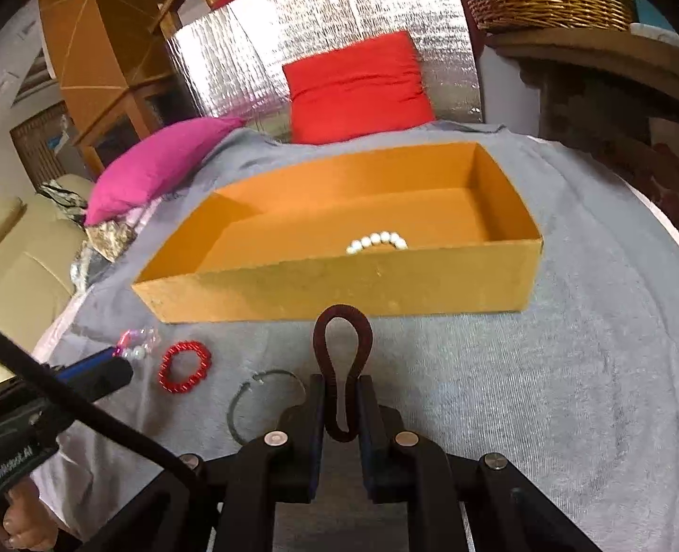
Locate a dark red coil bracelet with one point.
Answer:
(342, 346)

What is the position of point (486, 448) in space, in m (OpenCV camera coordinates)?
(0.081, 0.091, 0.122)

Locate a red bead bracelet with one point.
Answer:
(186, 367)

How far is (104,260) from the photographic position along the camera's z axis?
601mm

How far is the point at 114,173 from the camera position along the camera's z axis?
51.2cm

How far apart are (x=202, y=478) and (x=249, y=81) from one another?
111.0 cm

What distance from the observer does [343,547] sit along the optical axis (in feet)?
0.33

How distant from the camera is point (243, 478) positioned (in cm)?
5.5

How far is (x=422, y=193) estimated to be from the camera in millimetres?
336

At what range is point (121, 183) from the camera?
0.48 meters

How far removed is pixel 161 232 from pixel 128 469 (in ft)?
1.64

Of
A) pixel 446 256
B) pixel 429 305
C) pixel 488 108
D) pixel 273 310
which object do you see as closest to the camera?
pixel 446 256

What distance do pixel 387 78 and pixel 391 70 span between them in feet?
0.11

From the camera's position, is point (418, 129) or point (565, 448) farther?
point (418, 129)

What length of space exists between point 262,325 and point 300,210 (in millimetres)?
197

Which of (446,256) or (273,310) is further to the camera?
(273,310)

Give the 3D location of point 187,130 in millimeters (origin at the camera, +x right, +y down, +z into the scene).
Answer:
(-371, -374, 589)

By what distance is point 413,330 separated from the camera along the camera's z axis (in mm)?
196

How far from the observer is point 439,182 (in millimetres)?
327
